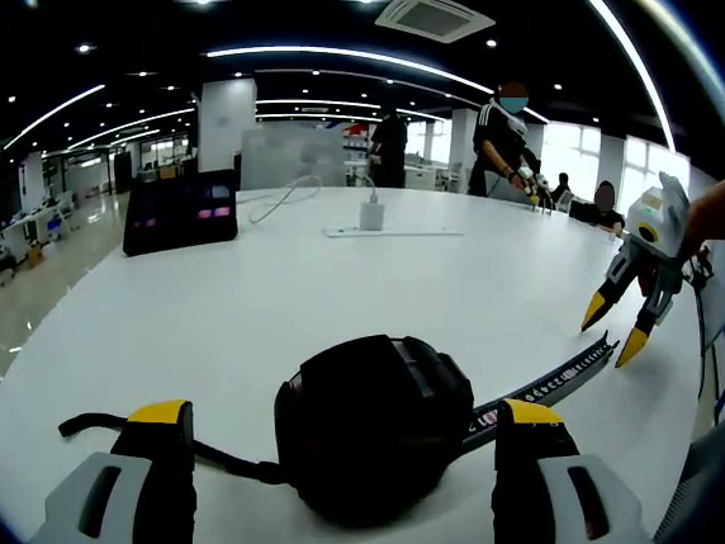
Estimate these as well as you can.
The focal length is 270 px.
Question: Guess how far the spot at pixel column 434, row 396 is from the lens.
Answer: 7.5 cm

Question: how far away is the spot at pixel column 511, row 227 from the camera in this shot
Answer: 70.9 cm

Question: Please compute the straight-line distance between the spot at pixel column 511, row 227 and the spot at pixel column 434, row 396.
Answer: 78.2 cm

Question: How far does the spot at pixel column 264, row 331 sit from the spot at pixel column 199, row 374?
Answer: 7.2 cm

